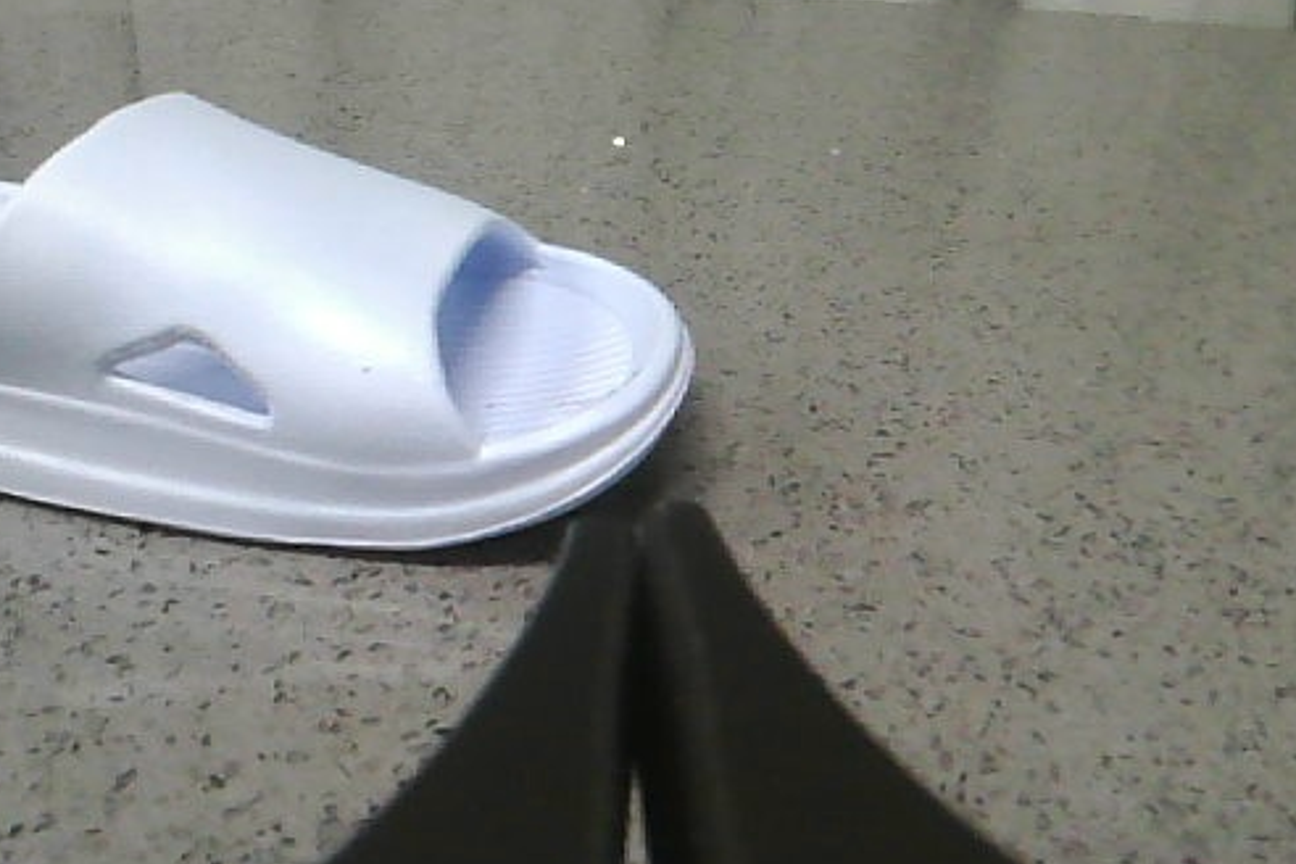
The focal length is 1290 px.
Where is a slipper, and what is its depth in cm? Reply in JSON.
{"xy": [219, 325], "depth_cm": 23.1}
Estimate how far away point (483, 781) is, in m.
0.073
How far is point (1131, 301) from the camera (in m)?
0.345
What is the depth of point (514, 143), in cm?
42.7
